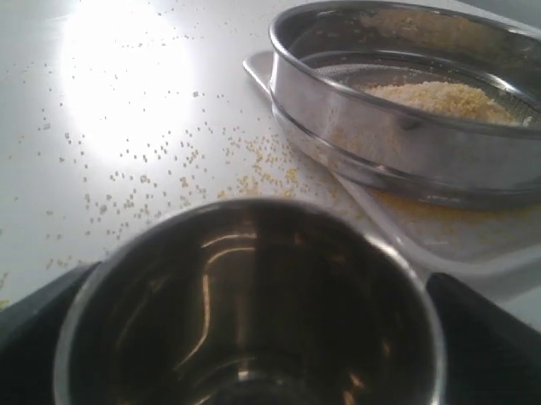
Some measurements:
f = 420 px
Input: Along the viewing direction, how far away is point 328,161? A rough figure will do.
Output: About 235 mm from the camera.
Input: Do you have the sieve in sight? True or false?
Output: true
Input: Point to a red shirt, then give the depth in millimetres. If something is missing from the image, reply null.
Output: null
